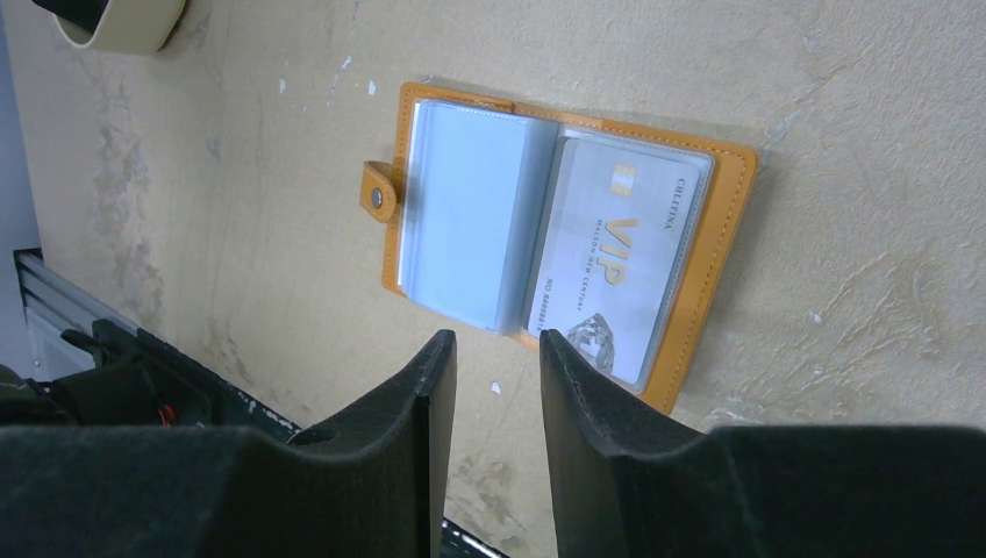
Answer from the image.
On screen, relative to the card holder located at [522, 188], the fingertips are lower.
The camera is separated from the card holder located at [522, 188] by 206 millimetres.
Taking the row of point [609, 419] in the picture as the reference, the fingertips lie above it.
